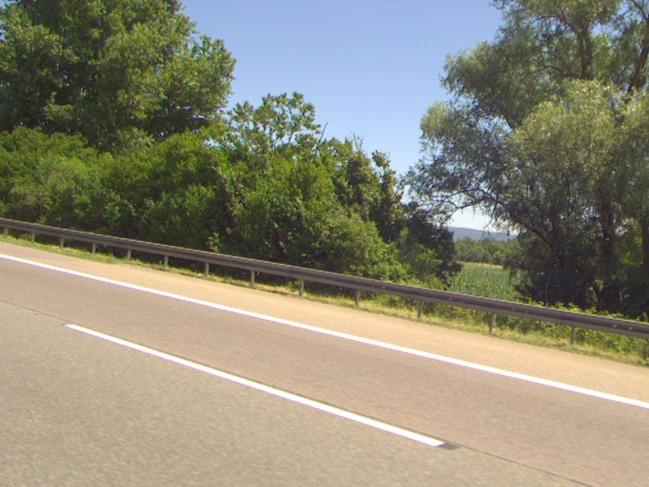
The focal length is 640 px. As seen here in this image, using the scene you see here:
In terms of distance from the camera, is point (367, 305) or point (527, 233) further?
point (527, 233)

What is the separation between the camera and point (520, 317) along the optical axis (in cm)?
1382

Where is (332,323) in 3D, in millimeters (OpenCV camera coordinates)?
(194, 1530, 12973)

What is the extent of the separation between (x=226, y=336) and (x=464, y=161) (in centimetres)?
2014

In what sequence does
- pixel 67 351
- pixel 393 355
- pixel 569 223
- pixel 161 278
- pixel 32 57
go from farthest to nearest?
pixel 32 57 → pixel 569 223 → pixel 161 278 → pixel 393 355 → pixel 67 351

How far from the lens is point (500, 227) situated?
2833 centimetres

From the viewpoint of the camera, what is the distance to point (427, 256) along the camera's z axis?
65.6ft

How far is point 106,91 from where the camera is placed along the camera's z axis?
1688 inches

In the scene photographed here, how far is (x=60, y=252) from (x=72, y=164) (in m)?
10.5

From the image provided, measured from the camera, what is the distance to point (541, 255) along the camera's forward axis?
26082mm

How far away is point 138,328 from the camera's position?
31.6 feet

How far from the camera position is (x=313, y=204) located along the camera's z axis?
21.3 m

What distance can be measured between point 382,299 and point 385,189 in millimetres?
4288

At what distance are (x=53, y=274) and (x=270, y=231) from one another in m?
7.01

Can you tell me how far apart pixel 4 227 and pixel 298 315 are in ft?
62.6

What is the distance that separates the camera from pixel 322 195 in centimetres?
2172

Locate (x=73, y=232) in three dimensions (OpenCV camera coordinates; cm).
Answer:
(-884, -37, 2533)

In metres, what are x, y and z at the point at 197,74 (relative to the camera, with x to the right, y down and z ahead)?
(-8.70, -11.52, 48.48)

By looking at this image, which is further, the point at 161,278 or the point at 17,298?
the point at 161,278

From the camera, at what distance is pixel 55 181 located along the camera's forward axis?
3185cm

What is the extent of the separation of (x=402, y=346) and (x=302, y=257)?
35.3 ft

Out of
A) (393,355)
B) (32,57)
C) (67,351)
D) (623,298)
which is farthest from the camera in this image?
(32,57)

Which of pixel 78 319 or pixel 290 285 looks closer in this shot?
pixel 78 319
